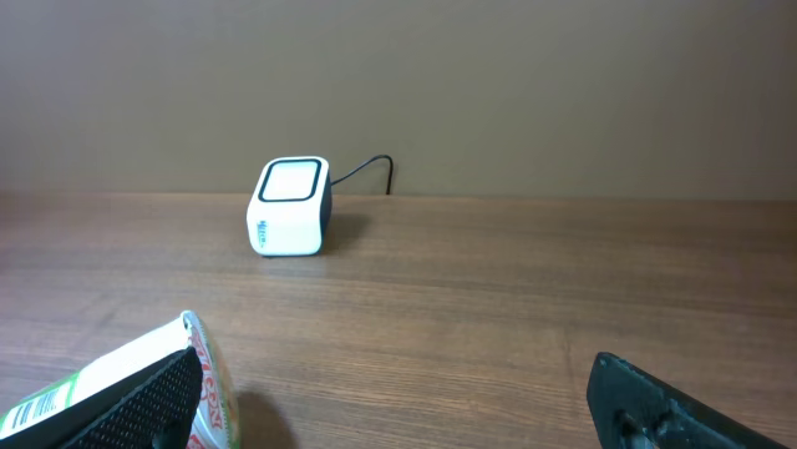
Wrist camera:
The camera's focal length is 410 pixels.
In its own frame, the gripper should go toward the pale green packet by 103mm left and 130mm down.
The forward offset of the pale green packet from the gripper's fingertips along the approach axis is 86mm.
